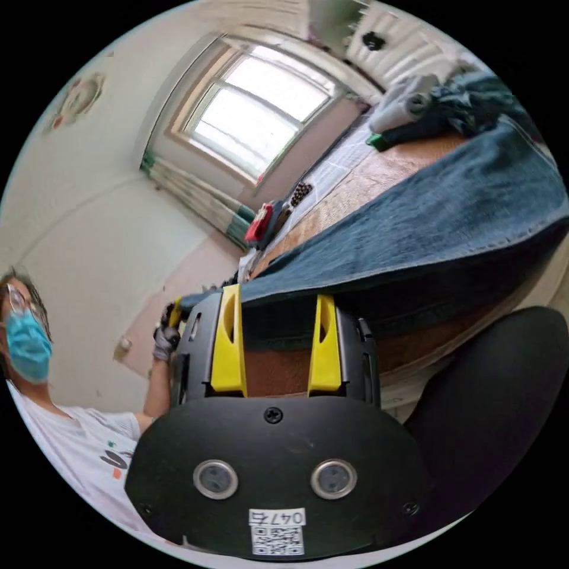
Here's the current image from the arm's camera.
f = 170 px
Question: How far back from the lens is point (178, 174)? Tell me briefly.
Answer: Looks like 2.38 m.

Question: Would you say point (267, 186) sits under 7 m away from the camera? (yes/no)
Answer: yes

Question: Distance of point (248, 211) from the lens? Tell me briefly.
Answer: Roughly 2.79 m from the viewpoint.

